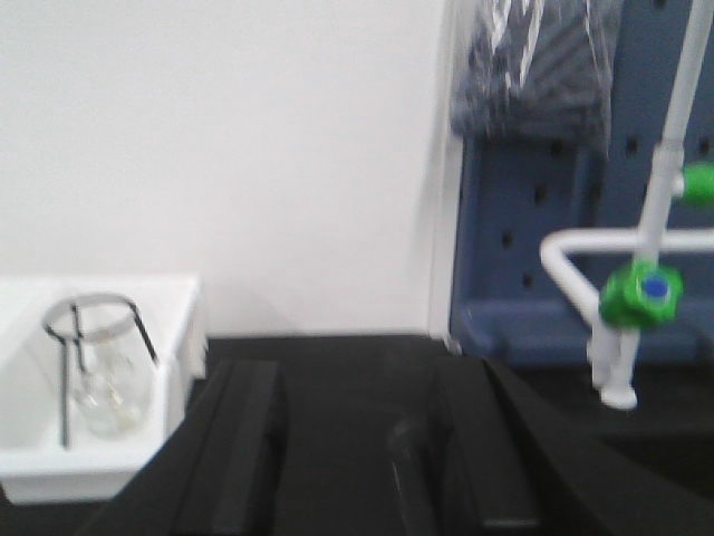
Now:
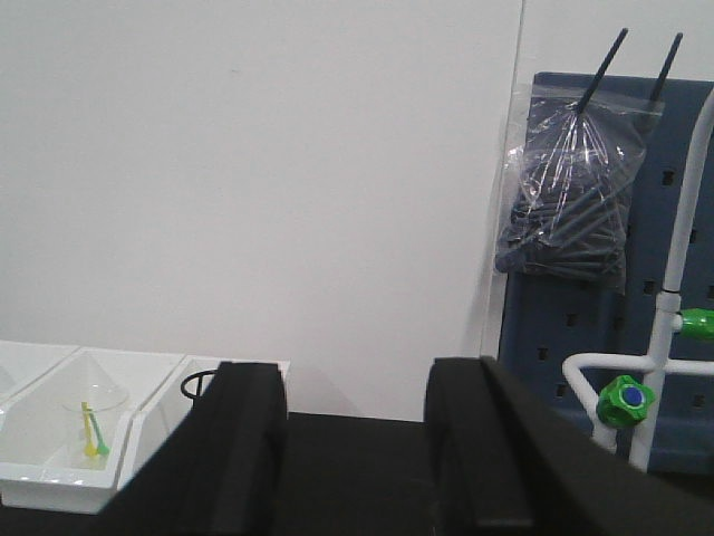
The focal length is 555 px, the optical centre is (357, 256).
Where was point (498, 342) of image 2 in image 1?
[454, 230]
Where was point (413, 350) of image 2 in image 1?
[352, 247]
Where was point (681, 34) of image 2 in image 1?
out of view
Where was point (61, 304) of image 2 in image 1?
out of view
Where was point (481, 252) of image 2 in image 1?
[429, 118]
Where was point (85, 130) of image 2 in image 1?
out of view
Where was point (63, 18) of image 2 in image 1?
out of view
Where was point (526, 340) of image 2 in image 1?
[487, 222]
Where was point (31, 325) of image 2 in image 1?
out of view
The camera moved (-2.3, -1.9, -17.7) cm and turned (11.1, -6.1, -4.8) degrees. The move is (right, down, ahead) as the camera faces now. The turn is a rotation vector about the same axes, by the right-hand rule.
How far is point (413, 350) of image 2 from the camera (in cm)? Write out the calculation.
Same point in image 1: (352, 247)
Lens distortion: small
Corrected for the turn = (352, 247) rotated by (-11.1, 6.1, 4.8) degrees = (408, 358)
Shift in y = 358 − 350 = 8 px, too small to triangulate
Depth by eye ≈ 86.3 cm
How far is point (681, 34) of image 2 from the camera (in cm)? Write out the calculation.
Same point in image 1: out of view, so can't triangulate
Depth by eye ≈ 73.6 cm
